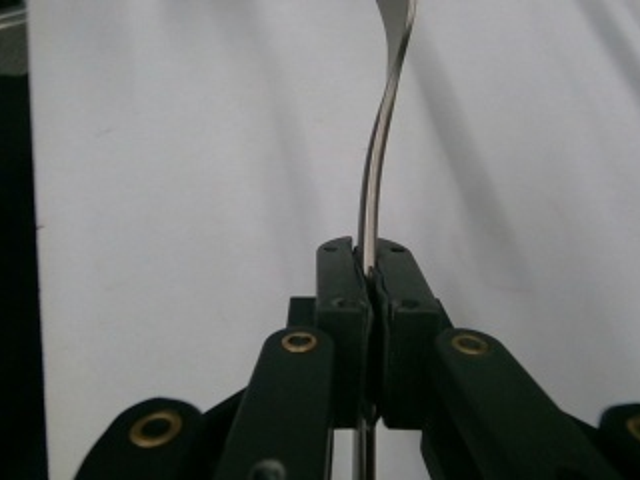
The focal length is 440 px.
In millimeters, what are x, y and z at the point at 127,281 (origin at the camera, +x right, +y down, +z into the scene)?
(-69, 15, 155)

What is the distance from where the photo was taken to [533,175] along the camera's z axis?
0.155 m

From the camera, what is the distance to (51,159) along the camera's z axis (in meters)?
0.174

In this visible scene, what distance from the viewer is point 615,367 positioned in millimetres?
133

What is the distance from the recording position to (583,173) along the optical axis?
0.154 meters

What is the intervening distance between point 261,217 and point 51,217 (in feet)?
0.271

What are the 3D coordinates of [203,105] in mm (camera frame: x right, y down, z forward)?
(-48, -55, 176)

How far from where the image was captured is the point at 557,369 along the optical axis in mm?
134

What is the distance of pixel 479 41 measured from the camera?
0.575 feet

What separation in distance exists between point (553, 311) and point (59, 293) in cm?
17.0

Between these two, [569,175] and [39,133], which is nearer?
[569,175]

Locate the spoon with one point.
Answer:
[381,129]

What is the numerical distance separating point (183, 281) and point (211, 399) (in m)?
0.041

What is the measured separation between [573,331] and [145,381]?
13.9 centimetres

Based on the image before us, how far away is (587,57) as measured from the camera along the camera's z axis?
0.554 feet

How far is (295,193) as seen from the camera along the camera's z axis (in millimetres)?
161

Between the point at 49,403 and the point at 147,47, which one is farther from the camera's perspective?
the point at 147,47

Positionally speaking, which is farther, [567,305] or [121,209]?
[121,209]
